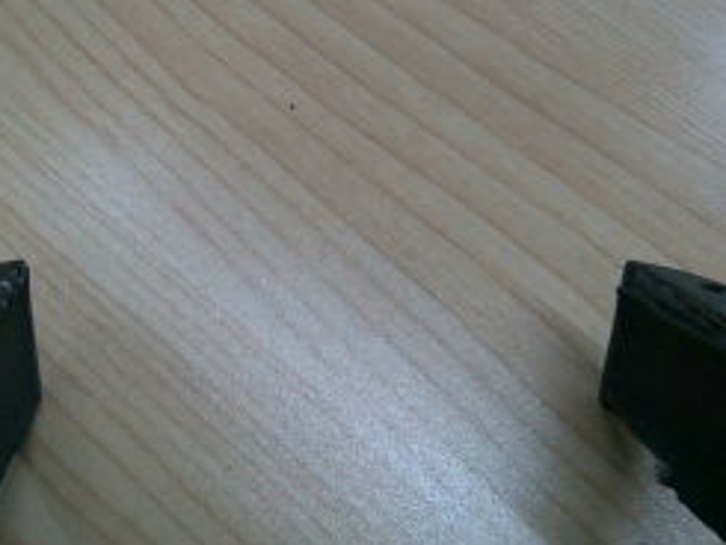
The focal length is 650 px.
[request] between the surface at (194, 416) and the surface at (22, 22) which is further from camera
[reply] The surface at (22, 22) is further.
[request] Is the surface at (208, 137) nearer to the camera than the surface at (1, 510), or the other way round?
[reply] Going with the surface at (1, 510).
[request] Find the distance between the surface at (137, 93) and the camera. (Unit: m)
[reply] Roughly 0.122 m.
[request] Straight-line distance, the surface at (22, 22) to the surface at (1, 510) (m)?
[reply] ~0.099 m
[request] Quick one: depth of the surface at (680, 125) (m)?
[reply] Its depth is about 0.134 m.
[request] Estimate depth: the surface at (10, 371). (Unit: m)
[reply] About 0.074 m.
